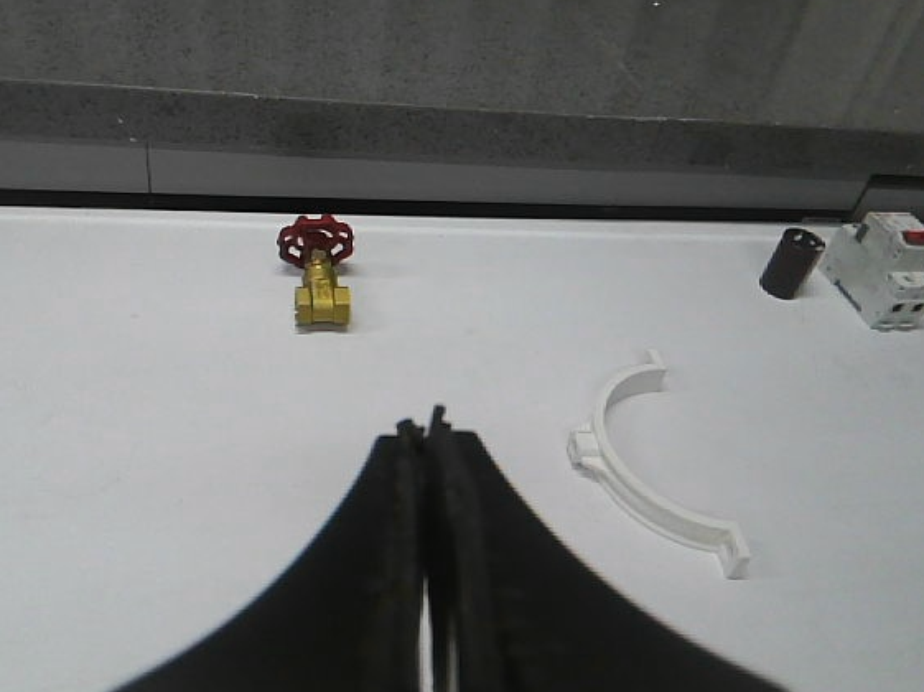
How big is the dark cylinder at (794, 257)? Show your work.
True span: about 5.3 cm
Edge pixels: (774, 296), (809, 231)
Span in pixels = sqrt((809 - 774)^2 + (296 - 231)^2) = 74 px
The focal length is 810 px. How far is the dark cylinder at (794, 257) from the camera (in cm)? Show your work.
Depth = focal length * true span / span in pixels = 810 * 5.3 / 74 = 58.0 cm
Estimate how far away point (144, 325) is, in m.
0.503
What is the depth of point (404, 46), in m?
0.654
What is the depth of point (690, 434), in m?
0.494
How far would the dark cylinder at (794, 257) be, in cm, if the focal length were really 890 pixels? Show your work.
Depth = focal length * true span / span in pixels = 890 * 5.3 / 74 = 63.7 cm
